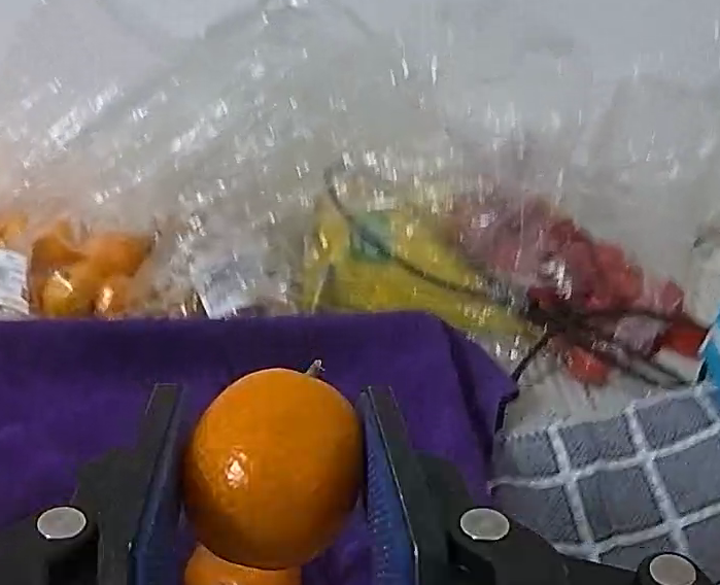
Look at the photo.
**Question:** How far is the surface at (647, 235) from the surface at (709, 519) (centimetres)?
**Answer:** The 3D distance between the surface at (647, 235) and the surface at (709, 519) comes to 18.9 centimetres.

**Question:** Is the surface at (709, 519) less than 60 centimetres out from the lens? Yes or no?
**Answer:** Yes.

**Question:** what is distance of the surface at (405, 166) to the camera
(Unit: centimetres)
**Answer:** Seen from the camera, the surface at (405, 166) lies at a depth of 33.7 centimetres.

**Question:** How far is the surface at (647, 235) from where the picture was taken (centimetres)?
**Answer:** Seen from the camera, the surface at (647, 235) lies at a depth of 36.8 centimetres.

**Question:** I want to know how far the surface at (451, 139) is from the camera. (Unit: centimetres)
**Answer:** The distance between the lens and the surface at (451, 139) is 32.1 centimetres.

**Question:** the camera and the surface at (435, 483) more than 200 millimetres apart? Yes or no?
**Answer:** No.

